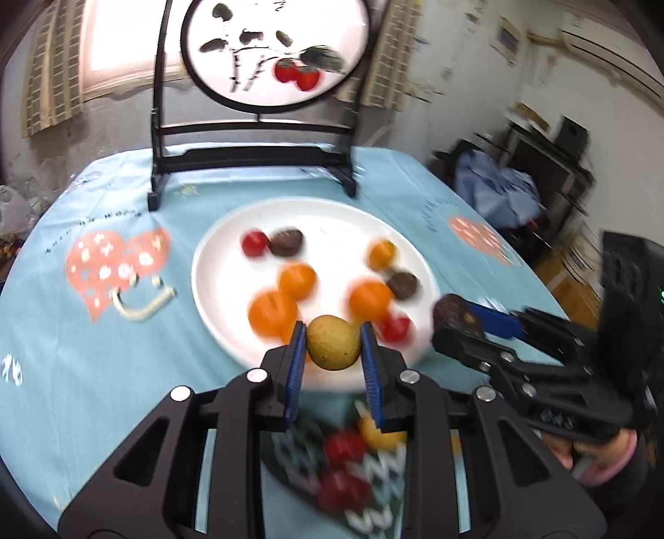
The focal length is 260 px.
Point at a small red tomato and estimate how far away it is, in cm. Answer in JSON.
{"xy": [254, 242], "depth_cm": 26.6}
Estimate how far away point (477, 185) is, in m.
0.97
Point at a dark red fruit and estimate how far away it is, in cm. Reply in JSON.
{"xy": [337, 481], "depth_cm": 11.9}
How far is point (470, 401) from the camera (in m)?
0.07
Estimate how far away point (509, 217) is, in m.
0.85
